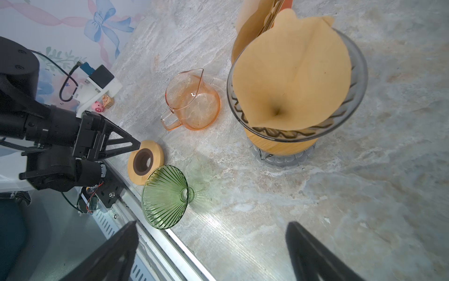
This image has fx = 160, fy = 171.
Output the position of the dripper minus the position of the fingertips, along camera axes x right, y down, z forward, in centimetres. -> [11.2, -9.3, 2.6]
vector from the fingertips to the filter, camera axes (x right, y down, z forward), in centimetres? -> [8.6, -11.8, 7.5]
